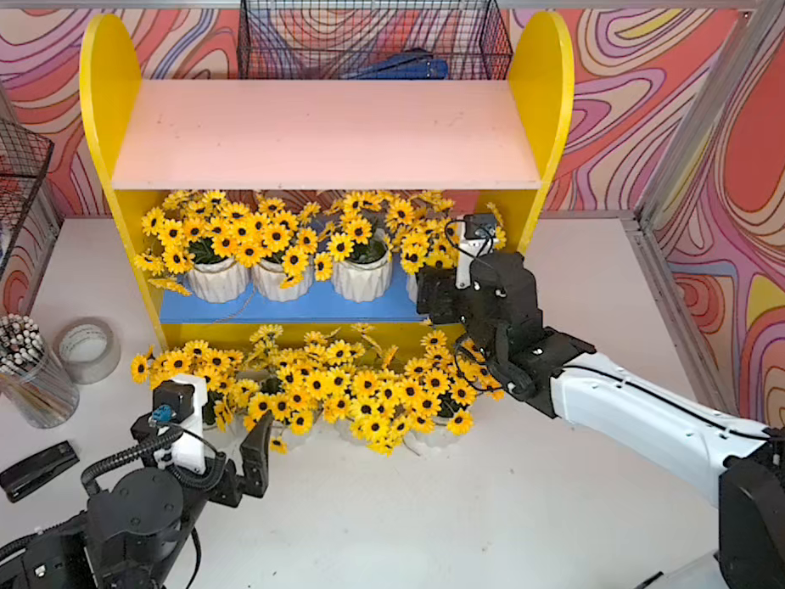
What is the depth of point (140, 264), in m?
0.804
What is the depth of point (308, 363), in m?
0.857
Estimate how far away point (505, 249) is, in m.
0.809
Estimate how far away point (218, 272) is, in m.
0.867
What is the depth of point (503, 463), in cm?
92.2
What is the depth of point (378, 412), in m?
0.816
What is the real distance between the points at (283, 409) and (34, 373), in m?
0.346
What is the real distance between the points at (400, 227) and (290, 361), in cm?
24.1
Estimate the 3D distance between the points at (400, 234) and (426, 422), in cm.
25.3
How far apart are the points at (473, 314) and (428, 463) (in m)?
0.336
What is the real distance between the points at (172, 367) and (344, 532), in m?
0.323
